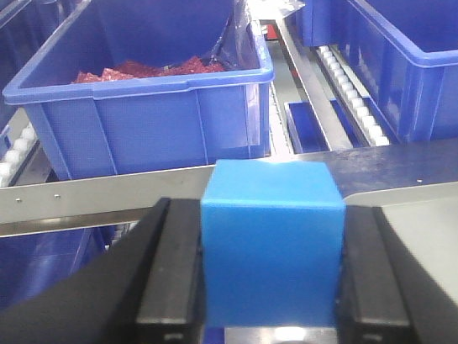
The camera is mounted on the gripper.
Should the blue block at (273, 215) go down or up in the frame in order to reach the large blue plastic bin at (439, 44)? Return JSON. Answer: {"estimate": "up"}
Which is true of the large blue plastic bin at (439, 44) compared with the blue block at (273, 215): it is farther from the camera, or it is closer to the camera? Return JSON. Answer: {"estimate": "farther"}
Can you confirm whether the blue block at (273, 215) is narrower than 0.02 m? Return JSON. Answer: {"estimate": false}
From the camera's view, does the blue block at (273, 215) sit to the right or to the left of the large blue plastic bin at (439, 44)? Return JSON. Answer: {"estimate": "left"}
